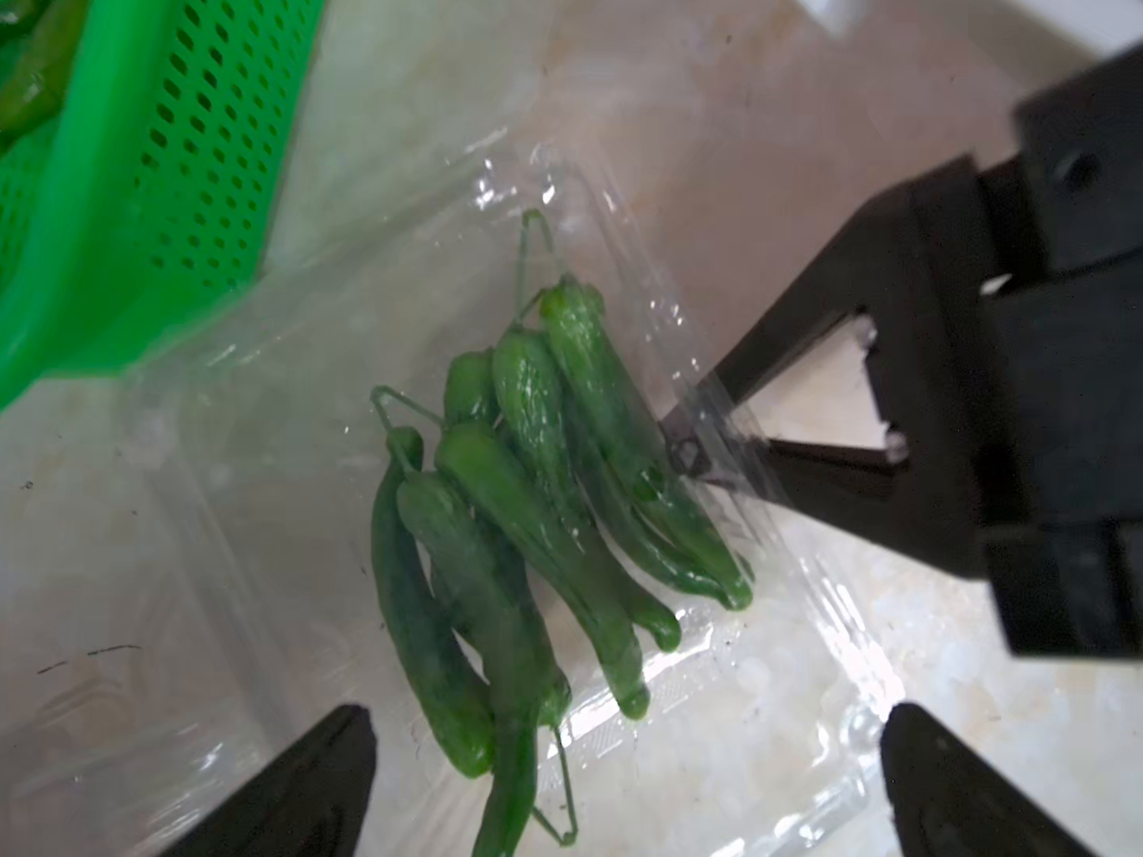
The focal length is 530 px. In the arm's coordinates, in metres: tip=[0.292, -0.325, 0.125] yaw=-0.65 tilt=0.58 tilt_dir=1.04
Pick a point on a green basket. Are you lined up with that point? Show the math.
Green basket: at (117, 234)
Where the gripper would land: (633, 649)
Offset right in the picture ≈ -0.144 m
Offset up in the picture ≈ 0.109 m
Picture right, in the arm's axes = (cos(yaw), sin(yaw)) = (cos(-0.65), sin(-0.65)) = (0.796, -0.605)
Picture up, in the arm's axes = (-sin(yaw), cos(yaw)) = (0.605, 0.796)
Move = offset right × picture right + offset up × picture up = -0.144 × (0.796, -0.605) + 0.109 × (0.605, 0.796) = (-0.049, 0.174) m
Target = tip + move = (0.292, -0.325) + (-0.049, 0.174) = (0.243, -0.151) m
Distance to move = √((-0.049)² + 0.174²) = 0.181 m
Lined up (within 0.02 m)? 0.181 ≥ 0.02, so no
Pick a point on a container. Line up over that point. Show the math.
Container: at (712, 787)
Where the gripper would land: (633, 649)
Offset right in the picture ≈ 0.026 m
Offset up in the picture ≈ -0.064 m
Picture right, in the arm's axes = (cos(yaw), sin(yaw)) = (cos(-0.65), sin(-0.65)) = (0.796, -0.605)
Picture up, in the arm's axes = (-sin(yaw), cos(yaw)) = (0.605, 0.796)
Move = offset right × picture right + offset up × picture up = 0.026 × (0.796, -0.605) + (-0.064) × (0.605, 0.796) = (-0.018, -0.067) m
Target = tip + move = (0.292, -0.325) + (-0.018, -0.067) = (0.274, -0.392) m
Distance to move = √((-0.018)² + (-0.067)²) = 0.069 m
Lined up before the move (within 0.02 m)? 0.069 ≥ 0.02, so no
